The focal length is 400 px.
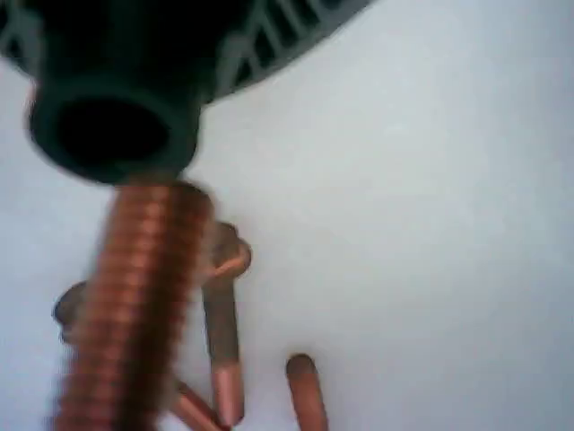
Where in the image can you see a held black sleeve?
(112, 126)

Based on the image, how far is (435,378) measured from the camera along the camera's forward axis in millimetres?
200

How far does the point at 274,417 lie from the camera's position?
19.1 centimetres
